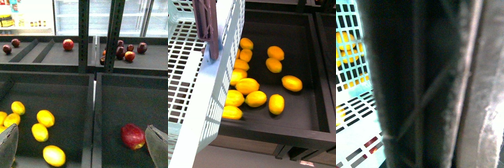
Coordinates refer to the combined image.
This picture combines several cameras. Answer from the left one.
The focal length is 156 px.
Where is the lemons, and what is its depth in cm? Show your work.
Position in the image: (54, 155)
Edge pixels: (43, 156), (65, 156)
Size in the image = 65 - 43 = 22 px
True size ≈ 7.4 cm
Distance = focal length × true size / size in the image = 156 × 7.4 / 22 = 52.5 cm
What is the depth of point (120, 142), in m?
0.563
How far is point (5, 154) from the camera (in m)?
0.082
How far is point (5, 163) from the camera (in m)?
0.084
